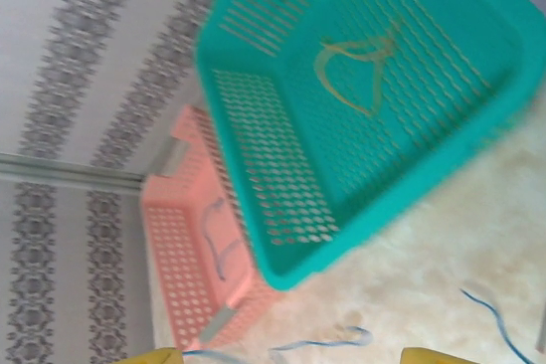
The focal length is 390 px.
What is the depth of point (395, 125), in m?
0.37
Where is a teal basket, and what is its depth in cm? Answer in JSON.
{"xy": [354, 88], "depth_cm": 41.1}
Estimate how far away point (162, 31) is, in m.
0.58
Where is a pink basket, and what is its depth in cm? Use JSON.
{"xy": [215, 291], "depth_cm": 59.6}
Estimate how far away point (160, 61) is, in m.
0.63
